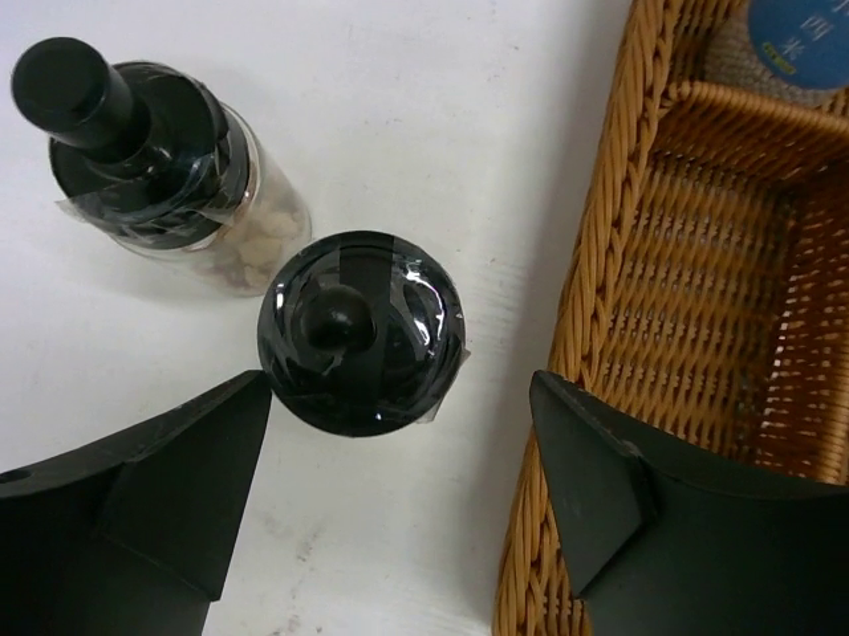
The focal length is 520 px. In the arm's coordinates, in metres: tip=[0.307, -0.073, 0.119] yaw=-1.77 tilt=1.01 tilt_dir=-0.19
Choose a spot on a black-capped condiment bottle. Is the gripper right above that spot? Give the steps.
Black-capped condiment bottle: at (157, 164)
Spot straight below the gripper: (398, 382)
Gap right in the image ≈ -0.072 m
Gap up in the image ≈ 0.065 m
Image right, in the arm's axes = (cos(yaw), sin(yaw)) = (cos(-1.77), sin(-1.77)) = (-0.198, -0.980)
Image up, in the arm's axes = (-sin(yaw), cos(yaw)) = (0.980, -0.198)
Move = gap right * image right + gap up * image up = -0.072 * (-0.198, -0.980) + 0.065 * (0.980, -0.198) = (0.078, 0.058) m
Target = tip + move = (0.307, -0.073) + (0.078, 0.058) = (0.385, -0.015) m
Length of the move = sqrt(0.078^2 + 0.058^2) = 0.097 m
Lined up (within 0.02 m)? 0.097 >= 0.02, so no
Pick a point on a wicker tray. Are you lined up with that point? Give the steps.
Wicker tray: at (703, 323)
Spot straight below the gripper: (398, 382)
Gap right in the image ≈ 0.141 m
Gap up in the image ≈ 0.029 m
Image right, in the arm's axes = (cos(yaw), sin(yaw)) = (cos(-1.77), sin(-1.77)) = (-0.198, -0.980)
Image up, in the arm's axes = (-sin(yaw), cos(yaw)) = (0.980, -0.198)
Move = gap right * image right + gap up * image up = 0.141 * (-0.198, -0.980) + 0.029 * (0.980, -0.198) = (0.001, -0.144) m
Target = tip + move = (0.307, -0.073) + (0.001, -0.144) = (0.308, -0.217) m
Length of the move = sqrt(0.001^2 + (-0.144)^2) = 0.144 m
Lined up (within 0.02 m)? 0.144 >= 0.02, so no
